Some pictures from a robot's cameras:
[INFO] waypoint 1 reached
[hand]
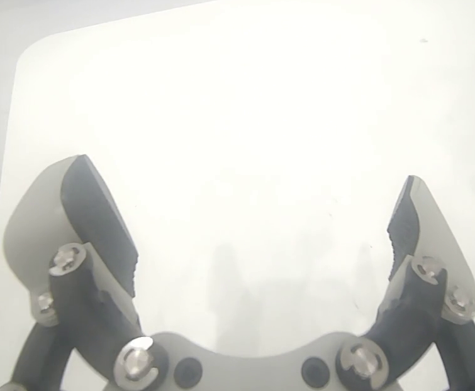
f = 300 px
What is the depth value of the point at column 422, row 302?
73 millimeters.
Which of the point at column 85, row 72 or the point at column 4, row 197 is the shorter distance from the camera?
The point at column 4, row 197.
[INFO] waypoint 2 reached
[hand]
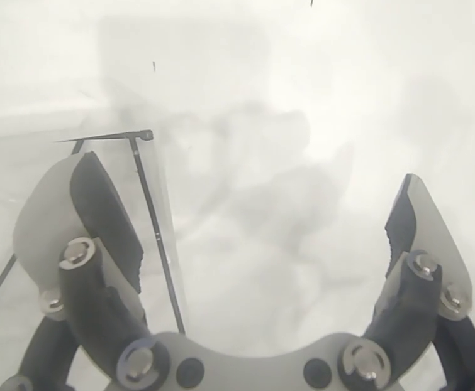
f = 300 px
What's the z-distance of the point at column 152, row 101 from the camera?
131 millimeters.
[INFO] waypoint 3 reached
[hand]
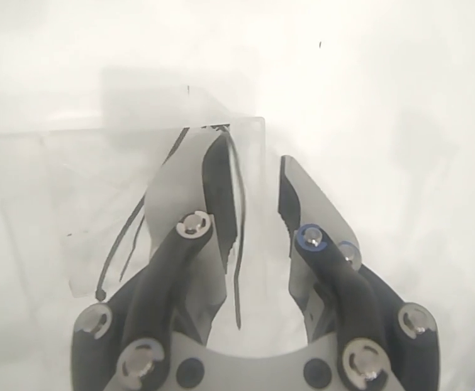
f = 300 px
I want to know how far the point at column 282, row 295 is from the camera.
203 millimeters.
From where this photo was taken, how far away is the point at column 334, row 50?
162 millimeters.
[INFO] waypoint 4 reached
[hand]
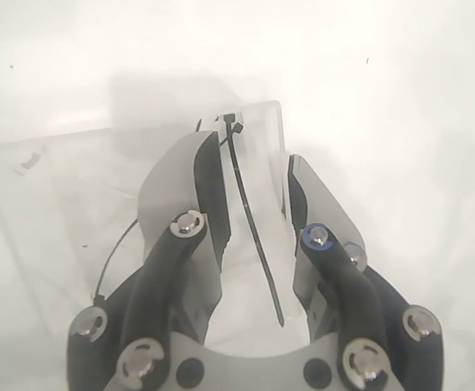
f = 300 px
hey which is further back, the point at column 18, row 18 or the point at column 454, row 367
The point at column 454, row 367.
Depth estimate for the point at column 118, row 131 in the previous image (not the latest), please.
142 millimeters.
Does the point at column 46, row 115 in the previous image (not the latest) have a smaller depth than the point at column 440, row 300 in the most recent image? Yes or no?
Yes.
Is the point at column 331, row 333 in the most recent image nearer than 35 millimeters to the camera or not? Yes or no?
No.
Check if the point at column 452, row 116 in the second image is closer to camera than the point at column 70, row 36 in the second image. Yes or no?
No.
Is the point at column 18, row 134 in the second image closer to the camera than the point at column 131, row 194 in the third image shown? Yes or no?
Yes.
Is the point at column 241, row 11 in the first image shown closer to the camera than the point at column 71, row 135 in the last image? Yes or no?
No.
